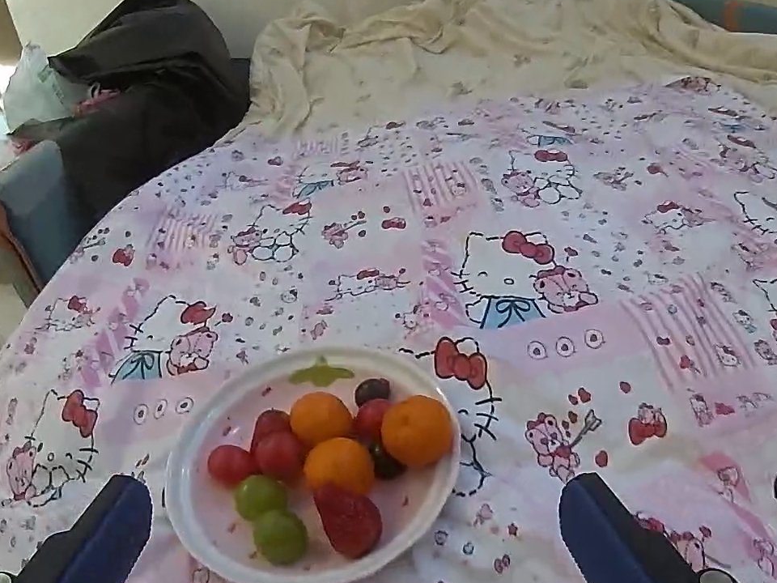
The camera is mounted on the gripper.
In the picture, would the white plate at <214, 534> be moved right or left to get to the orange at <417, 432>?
right
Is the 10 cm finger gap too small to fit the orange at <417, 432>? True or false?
false
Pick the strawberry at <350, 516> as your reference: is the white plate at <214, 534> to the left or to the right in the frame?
left
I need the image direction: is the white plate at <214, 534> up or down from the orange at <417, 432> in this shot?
down
